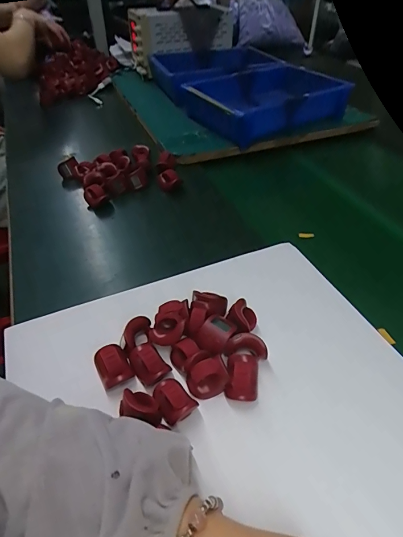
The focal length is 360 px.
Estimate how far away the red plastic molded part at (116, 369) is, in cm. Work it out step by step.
Edge pixels: (103, 346), (120, 384)
True size ~ 4.0 cm
Size in the image = sqrt((120 - 103)**2 + (384 - 346)**2) = 42 px
Distance = focal length * true size / size in the image = 360 * 4.0 / 42 = 34.3 cm
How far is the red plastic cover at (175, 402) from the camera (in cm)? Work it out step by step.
Edge pixels: (156, 385), (186, 417)
True size ~ 3.9 cm
Size in the image = sqrt((186 - 156)**2 + (417 - 385)**2) = 44 px
Distance = focal length * true size / size in the image = 360 * 3.9 / 44 = 31.9 cm
